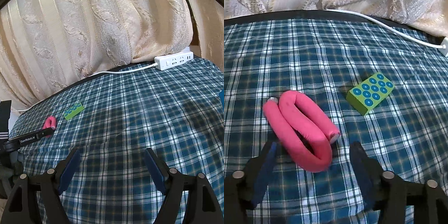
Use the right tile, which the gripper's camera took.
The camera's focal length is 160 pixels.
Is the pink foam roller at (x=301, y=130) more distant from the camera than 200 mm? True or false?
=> false
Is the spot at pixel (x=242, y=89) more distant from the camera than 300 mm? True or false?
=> false
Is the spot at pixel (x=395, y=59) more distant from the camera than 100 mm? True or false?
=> true
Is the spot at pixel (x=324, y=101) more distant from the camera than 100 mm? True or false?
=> true
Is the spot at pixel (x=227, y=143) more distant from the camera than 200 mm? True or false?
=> false
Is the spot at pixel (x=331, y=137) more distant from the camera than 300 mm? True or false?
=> false
